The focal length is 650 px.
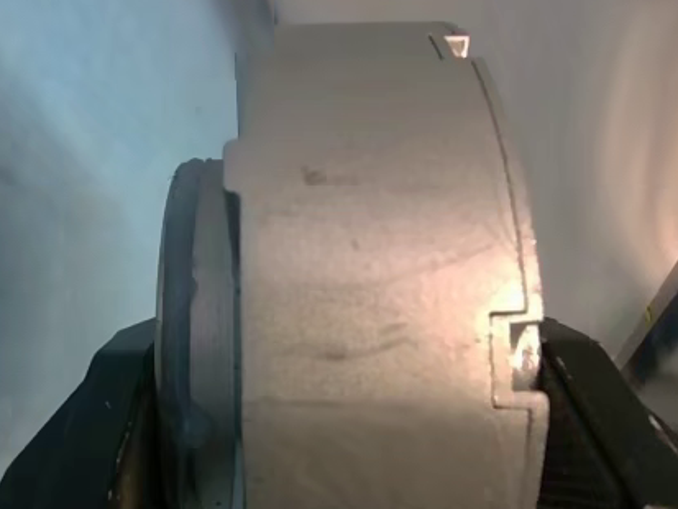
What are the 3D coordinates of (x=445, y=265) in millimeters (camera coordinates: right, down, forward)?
(11, 1, 67)

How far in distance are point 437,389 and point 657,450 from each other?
0.024 metres

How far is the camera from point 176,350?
0.070 metres

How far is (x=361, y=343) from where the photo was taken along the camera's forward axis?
6.4 centimetres

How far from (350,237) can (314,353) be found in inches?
0.50

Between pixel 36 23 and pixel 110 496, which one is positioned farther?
pixel 36 23

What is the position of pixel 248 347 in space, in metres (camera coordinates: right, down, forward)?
(-0.009, 0.009, 0.062)

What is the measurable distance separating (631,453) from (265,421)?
0.037 meters

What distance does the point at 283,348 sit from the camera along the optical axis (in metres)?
0.062

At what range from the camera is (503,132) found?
7.8 centimetres

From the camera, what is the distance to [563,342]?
0.272 feet

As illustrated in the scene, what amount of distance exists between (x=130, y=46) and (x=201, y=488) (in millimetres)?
213

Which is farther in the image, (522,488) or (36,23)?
(36,23)

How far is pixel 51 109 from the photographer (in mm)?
175

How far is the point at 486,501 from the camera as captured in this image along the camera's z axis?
6.4 cm

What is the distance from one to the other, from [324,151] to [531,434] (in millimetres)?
36

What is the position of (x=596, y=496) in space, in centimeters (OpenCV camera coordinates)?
(2.6, 2.5, 6.7)

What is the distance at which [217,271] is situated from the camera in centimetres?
7.2

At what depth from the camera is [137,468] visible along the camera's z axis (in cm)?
6.7

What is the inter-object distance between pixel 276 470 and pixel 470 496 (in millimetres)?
19
